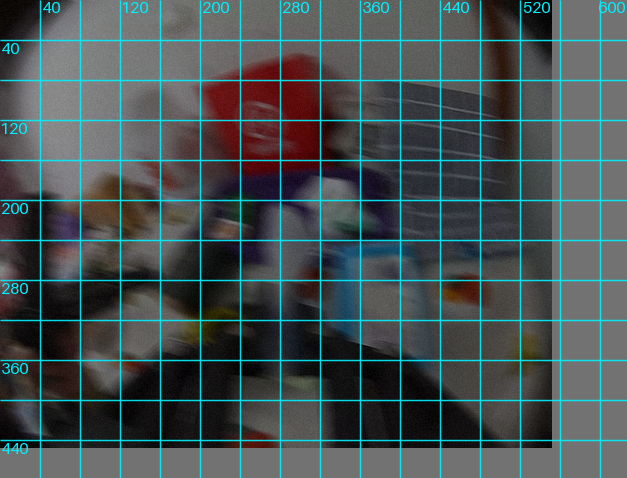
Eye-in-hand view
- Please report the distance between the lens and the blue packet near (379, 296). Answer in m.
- 0.190 metres from the camera.
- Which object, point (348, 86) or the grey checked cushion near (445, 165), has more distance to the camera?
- Point (348, 86) is deeper.
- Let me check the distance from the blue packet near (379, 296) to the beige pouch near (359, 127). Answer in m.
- About 0.328 metres.
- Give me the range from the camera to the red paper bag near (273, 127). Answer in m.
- About 0.395 metres.
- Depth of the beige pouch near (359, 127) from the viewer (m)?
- I'd estimate 0.361 metres.
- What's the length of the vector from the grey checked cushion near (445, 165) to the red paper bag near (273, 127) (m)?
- About 0.341 metres apart.
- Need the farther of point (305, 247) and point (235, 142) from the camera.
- Point (235, 142) lies farther out.
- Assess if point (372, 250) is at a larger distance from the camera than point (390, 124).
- No.
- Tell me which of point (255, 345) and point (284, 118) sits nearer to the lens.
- I'd say point (255, 345).
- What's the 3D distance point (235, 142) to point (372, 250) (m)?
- My estimate is 0.381 metres.
